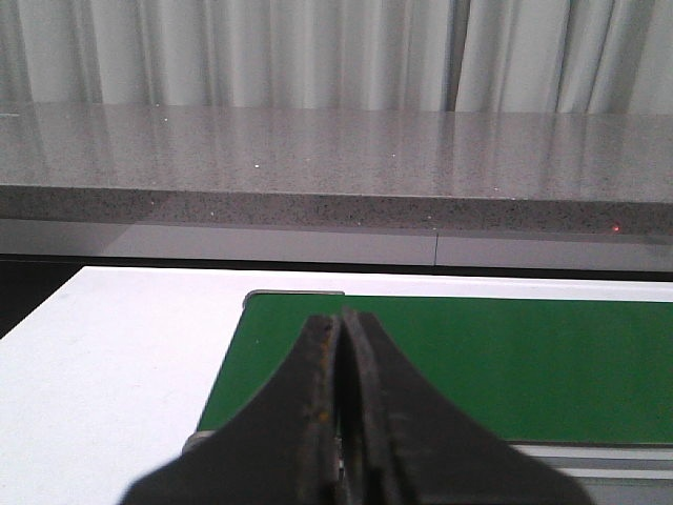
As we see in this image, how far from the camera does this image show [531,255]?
1.951ft

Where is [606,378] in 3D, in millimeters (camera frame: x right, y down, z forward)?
(164, 91, 318)

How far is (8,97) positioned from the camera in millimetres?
1192

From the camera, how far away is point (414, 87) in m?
1.140

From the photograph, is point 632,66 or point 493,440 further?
point 632,66

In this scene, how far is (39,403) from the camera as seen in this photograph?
395 millimetres

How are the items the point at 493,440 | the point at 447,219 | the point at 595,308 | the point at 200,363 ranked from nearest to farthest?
the point at 493,440 < the point at 595,308 < the point at 200,363 < the point at 447,219

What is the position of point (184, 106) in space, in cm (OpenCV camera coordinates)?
(-35.2, -28.2, 119.4)

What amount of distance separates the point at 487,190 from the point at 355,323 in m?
0.505

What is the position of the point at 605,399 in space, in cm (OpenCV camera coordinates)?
(15.4, 9.8, 30.0)

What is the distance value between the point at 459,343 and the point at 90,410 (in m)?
0.275

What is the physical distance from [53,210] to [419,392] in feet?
2.060

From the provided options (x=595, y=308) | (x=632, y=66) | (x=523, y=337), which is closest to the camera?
(x=523, y=337)

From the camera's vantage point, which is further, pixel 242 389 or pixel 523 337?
pixel 523 337

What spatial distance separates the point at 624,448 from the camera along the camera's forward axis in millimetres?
267

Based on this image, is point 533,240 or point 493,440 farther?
point 533,240

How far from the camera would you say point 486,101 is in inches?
45.09

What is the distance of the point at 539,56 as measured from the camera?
1.087m

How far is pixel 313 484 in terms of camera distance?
61 mm

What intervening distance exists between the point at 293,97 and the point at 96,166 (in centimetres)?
59.0

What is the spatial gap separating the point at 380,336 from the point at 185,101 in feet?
3.954

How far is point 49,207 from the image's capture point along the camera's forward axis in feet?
1.982
